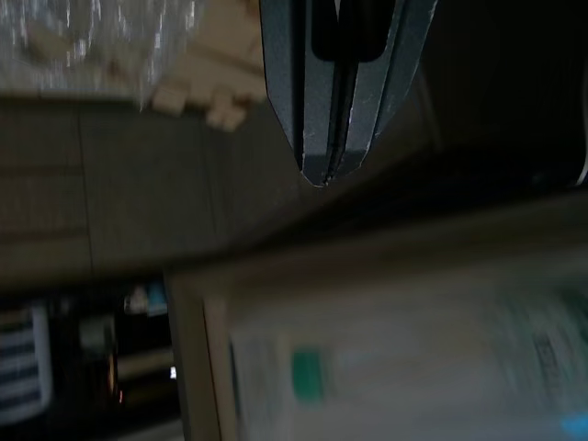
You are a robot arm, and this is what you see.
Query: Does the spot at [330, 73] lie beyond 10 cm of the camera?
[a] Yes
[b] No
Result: [b] No
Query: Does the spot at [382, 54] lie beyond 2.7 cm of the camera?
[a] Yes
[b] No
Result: [a] Yes
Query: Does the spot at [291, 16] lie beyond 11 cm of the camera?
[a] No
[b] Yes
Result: [a] No
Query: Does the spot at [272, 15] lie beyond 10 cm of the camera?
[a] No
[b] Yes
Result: [a] No
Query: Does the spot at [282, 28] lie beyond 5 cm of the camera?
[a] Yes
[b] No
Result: [a] Yes
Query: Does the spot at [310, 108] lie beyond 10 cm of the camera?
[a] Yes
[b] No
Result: [b] No
